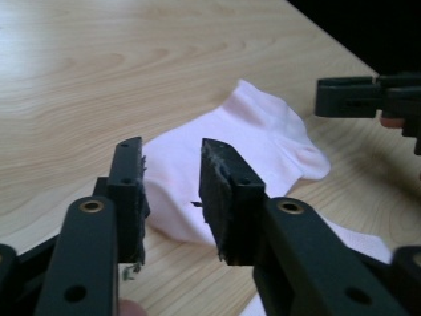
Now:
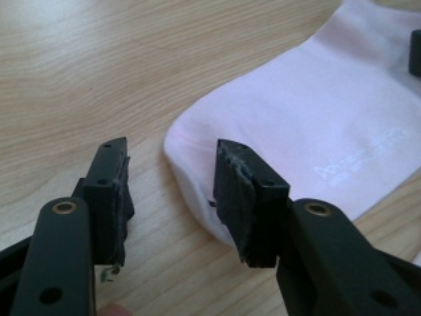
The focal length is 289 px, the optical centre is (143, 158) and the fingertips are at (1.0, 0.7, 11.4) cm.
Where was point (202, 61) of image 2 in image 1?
[147, 118]
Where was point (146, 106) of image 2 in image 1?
[106, 148]
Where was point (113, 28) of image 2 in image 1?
[80, 87]
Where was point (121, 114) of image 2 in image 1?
[87, 152]
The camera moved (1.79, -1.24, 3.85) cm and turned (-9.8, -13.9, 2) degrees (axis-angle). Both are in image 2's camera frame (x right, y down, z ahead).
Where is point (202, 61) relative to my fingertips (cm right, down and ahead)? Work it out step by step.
Match in image 1: (147, 118)
Lens distortion: small
Without the rotation = (147, 118) rotated by (9.8, 13.9, -2) degrees = (218, 62)
Disparity in x = 218 − 202 = 16 px
Pixels from centre = 218 − 143 = 75 px
Depth = (focal length × move right − pixels from centre × move ahead) / disparity = (289 × 1.79 − 75 × 3.85) / 16 = (517.31 − 288.75) / 16 = 228.56 / 16 = 14.3 cm
Right of the camera = (x − centre x) × depth / focal length = (202 − 143) × 14.3 / 289 = 2.9 cm
Down from the camera = (y − centre y) × depth / focal length = (61 − 158) × 14.3 / 289 = -4.8 cm
From the fingertips = (right, down, depth) − fingertips = (2.9, -4.8, 14.3) − (1.0, 0.7, 11.4) = (1.9, -5.5, 2.9) cm
If I closed now, would that point be between the fingertips? no
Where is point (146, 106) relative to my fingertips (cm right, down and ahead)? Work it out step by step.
Match in image 1: (106, 148)
Lens distortion: small
Without the rotation = (106, 148) rotated by (9.8, 13.9, -2) degrees = (175, 98)
Disparity in x = 175 − 146 = 29 px
Pixels from centre = 175 − 143 = 32 px
Depth = (focal length × move right − pixels from centre × move ahead) / disparity = (289 × 1.79 − 32 × 3.85) / 29 = (517.31 − 123.2) / 29 = 394.11 / 29 = 13.6 cm
Right of the camera = (x − centre x) × depth / focal length = (146 − 143) × 13.6 / 289 = 0.1 cm
Down from the camera = (y − centre y) × depth / focal length = (106 − 158) × 13.6 / 289 = -2.4 cm
From the fingertips = (right, down, depth) − fingertips = (0.1, -2.4, 13.6) − (1.0, 0.7, 11.4) = (-0.9, -3.1, 2.2) cm
If I closed now, would that point be between the fingertips? no
